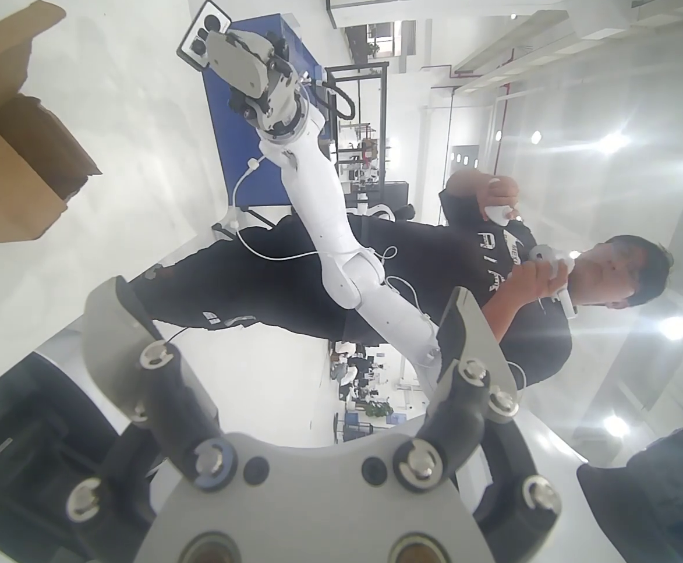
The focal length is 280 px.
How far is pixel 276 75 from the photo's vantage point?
293 mm

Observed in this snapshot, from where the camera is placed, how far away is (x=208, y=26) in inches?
11.12

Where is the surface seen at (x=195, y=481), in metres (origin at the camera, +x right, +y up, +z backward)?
(-0.030, -0.042, -0.054)

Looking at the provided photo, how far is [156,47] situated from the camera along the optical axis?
397 millimetres

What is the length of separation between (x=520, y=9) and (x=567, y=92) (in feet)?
5.266

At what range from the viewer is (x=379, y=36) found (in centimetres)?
611.5

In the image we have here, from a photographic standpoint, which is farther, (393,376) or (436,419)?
(393,376)

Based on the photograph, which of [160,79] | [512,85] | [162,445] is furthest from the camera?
[512,85]

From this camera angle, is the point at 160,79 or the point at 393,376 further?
the point at 393,376

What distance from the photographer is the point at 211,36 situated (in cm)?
27.9

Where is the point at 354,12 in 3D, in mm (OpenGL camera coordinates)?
(268, 5013, -4894)

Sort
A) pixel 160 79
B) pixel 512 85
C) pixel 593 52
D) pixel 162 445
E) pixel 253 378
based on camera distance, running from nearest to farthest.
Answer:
pixel 162 445 < pixel 160 79 < pixel 253 378 < pixel 593 52 < pixel 512 85

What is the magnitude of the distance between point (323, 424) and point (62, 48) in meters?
6.013

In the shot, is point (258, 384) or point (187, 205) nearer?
point (187, 205)

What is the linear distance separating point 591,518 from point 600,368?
17.371 ft

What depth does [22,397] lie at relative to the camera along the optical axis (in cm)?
50.9

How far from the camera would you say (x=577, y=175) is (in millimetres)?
4591

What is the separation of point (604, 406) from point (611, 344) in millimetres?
959

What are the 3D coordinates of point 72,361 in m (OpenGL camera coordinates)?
(-0.626, -0.189, -0.575)

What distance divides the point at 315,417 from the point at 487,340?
5283 mm

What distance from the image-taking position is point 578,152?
4.572 metres

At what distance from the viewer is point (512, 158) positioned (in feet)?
20.217

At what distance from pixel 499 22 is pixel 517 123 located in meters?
2.061
